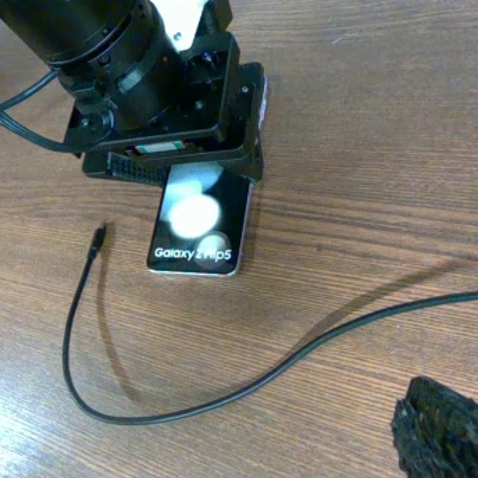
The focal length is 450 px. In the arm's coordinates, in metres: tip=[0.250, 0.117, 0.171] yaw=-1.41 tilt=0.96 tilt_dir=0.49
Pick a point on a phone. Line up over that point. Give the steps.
Phone: pixel (204, 202)
Spot straight below the gripper: (329, 431)
Gap right in the image ≈ -0.066 m
Gap up in the image ≈ 0.148 m
Image right, in the arm's axes = (cos(yaw), sin(yaw)) = (cos(-1.41), sin(-1.41)) = (0.160, -0.987)
Image up, in the arm's axes = (-sin(yaw), cos(yaw)) = (0.987, 0.160)
Move = gap right * image right + gap up * image up = -0.066 * (0.160, -0.987) + 0.148 * (0.987, 0.160) = (0.136, 0.089) m
New position = tip + move = (0.250, 0.117) + (0.136, 0.089) = (0.386, 0.206) m
Length of the move = sqrt(0.136^2 + 0.089^2) = 0.163 m
Lined up before the move (within 0.02 m)? 0.163 >= 0.02, so no
